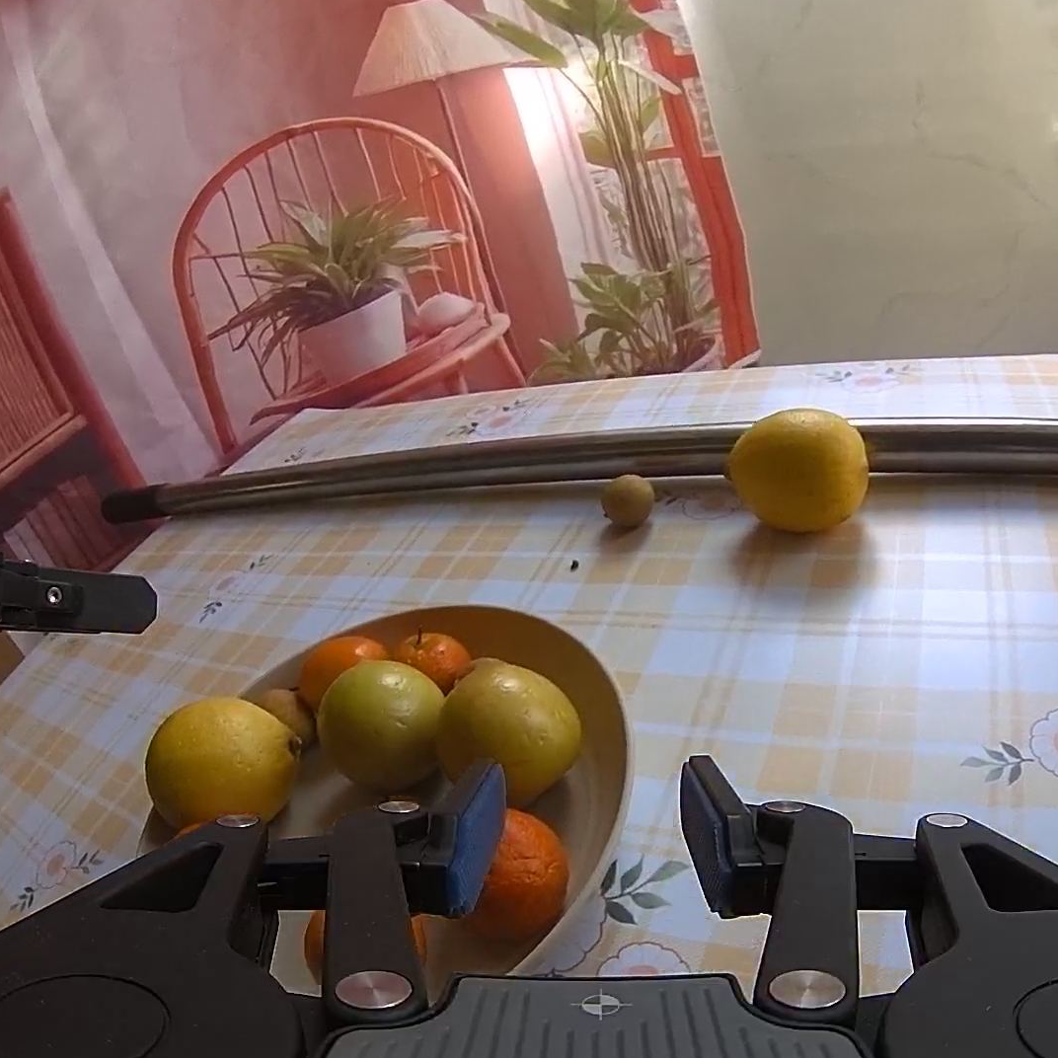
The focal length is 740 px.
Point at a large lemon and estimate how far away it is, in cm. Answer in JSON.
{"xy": [507, 715], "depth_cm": 22.3}
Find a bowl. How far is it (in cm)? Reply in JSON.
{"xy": [584, 808], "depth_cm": 22.8}
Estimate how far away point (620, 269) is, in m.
1.059
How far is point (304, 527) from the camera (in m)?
0.494
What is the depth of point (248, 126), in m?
0.659
